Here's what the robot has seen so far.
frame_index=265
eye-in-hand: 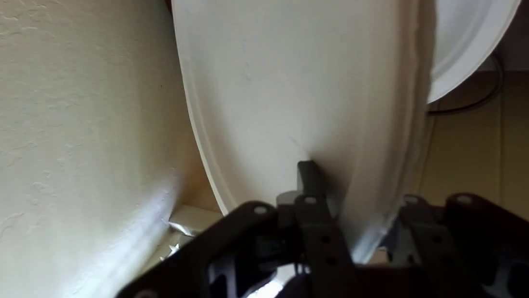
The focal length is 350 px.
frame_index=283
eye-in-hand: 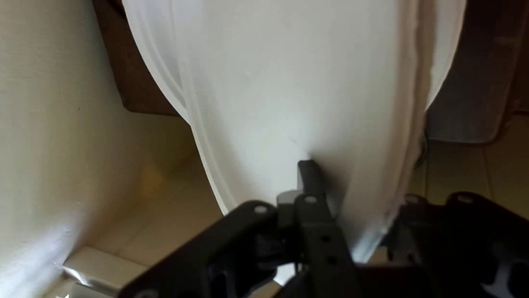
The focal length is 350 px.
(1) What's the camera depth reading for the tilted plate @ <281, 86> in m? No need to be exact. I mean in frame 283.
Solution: I'd estimate 0.19 m.
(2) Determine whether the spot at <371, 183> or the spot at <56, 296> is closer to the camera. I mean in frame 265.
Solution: The spot at <371, 183> is the nearer one.
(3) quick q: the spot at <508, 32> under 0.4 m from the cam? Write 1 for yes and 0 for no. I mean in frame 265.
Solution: 1
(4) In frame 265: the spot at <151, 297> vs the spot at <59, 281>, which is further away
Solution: The spot at <59, 281> is farther.
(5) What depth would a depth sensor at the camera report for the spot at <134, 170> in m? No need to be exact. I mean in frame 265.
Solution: Looks like 0.41 m.
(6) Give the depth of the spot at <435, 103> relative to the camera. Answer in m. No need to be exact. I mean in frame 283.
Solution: Roughly 0.27 m.
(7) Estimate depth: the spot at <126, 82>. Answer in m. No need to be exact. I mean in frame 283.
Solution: Depth: 0.38 m.
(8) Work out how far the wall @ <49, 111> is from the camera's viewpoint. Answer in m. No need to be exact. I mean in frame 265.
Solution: About 0.32 m from the camera.
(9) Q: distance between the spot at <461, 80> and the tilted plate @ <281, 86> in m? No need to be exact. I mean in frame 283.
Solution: Close to 0.15 m.
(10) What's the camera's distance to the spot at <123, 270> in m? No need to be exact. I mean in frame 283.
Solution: Depth: 0.39 m.
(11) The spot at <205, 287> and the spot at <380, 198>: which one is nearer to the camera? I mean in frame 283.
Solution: That's the spot at <205, 287>.
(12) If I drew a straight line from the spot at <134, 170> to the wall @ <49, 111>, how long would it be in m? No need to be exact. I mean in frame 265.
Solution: Somewhere around 0.12 m.
